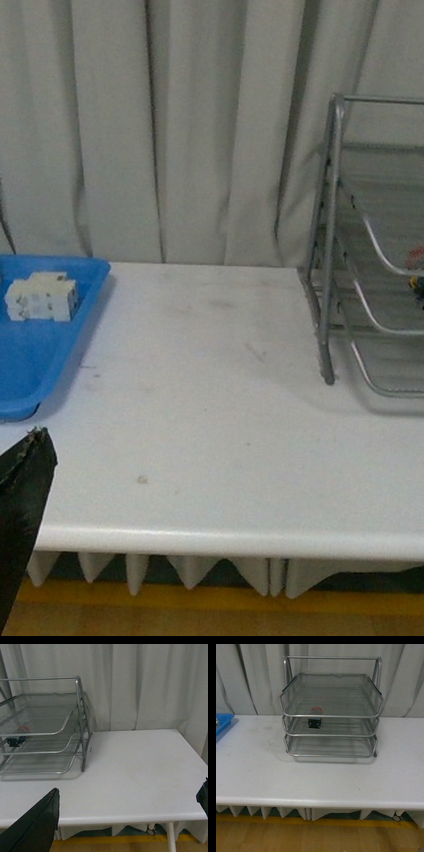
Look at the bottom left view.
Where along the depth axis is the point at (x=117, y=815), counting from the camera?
16.0 inches or so.

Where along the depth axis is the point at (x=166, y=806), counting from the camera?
16.5 inches or so.

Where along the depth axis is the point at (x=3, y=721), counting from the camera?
23.2 inches or so.

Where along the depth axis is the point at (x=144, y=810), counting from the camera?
16.2 inches or so.

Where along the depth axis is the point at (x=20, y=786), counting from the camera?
20.2 inches or so.

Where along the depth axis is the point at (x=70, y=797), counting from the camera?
18.3 inches or so.

